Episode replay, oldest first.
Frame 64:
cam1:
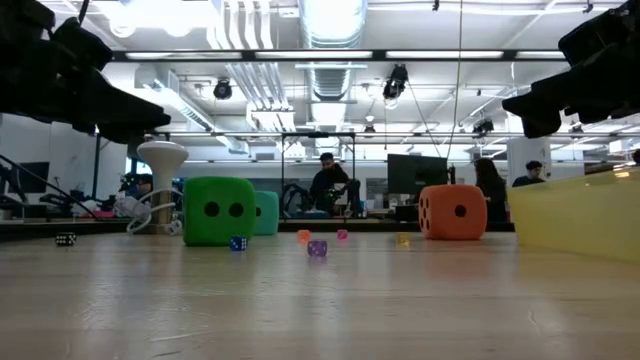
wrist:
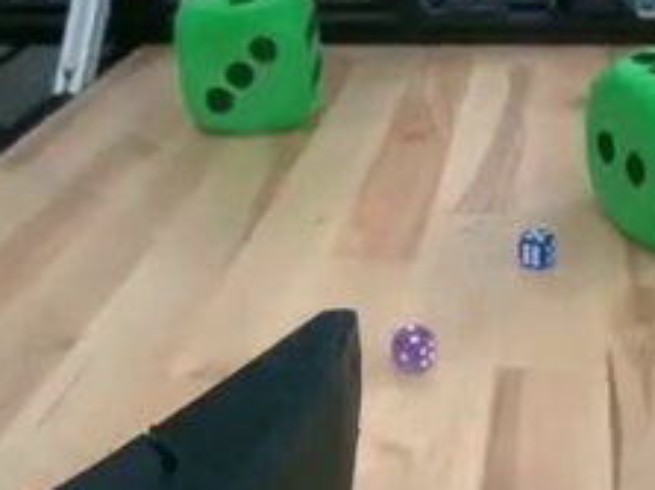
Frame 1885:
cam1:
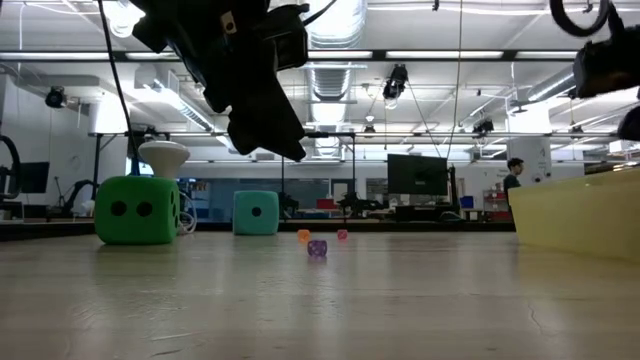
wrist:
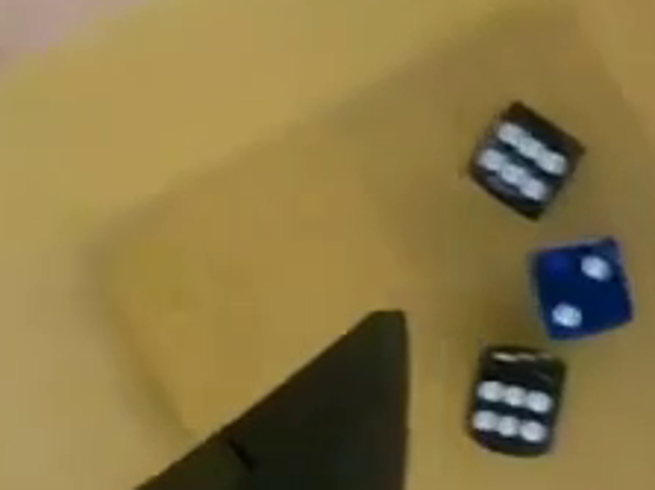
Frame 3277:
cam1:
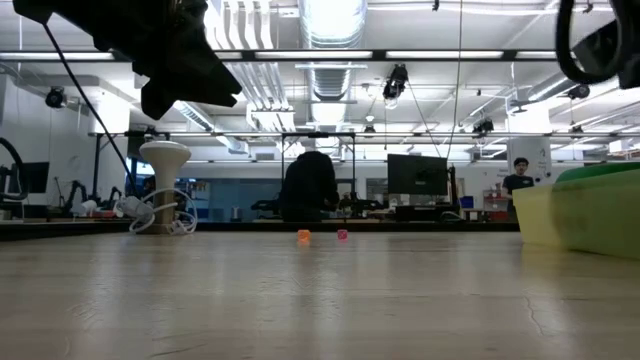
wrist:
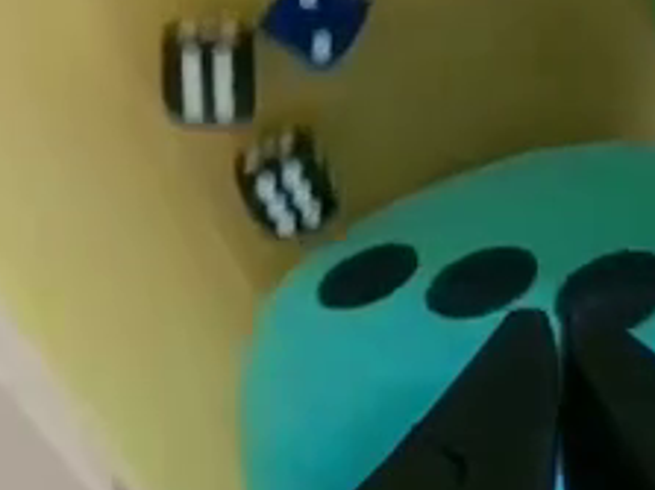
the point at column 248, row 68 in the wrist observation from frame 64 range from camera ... 58.7 centimeters
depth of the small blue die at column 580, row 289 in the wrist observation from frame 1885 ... 14.4 centimeters
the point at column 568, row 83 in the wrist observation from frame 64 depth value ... 64.2 centimeters
